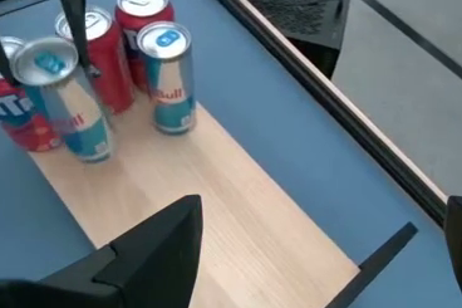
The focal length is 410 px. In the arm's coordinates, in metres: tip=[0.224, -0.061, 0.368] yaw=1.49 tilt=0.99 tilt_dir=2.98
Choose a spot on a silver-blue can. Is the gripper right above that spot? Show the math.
Silver-blue can: at (167, 76)
Spot straight below the gripper: below the picture
Gap right in the picture: about -0.112 m
Gap up in the picture: about 0.249 m
Picture right, in the arm's axes = (cos(yaw), sin(yaw)) = (cos(1.49), sin(1.49)) = (0.081, 0.997)
Picture up, in the arm's axes = (-sin(yaw), cos(yaw)) = (-0.997, 0.081)
Move = gap right * picture right + gap up * picture up = -0.112 * (0.081, 0.997) + 0.249 * (-0.997, 0.081) = (-0.257, -0.091) m
Goal = tip + move = (0.224, -0.061) + (-0.257, -0.091) = (-0.033, -0.152) m
Length of the move = sqrt((-0.257)^2 + (-0.091)^2) = 0.273 m
Lined up (within 0.02 m)? 0.273 >= 0.02, so no
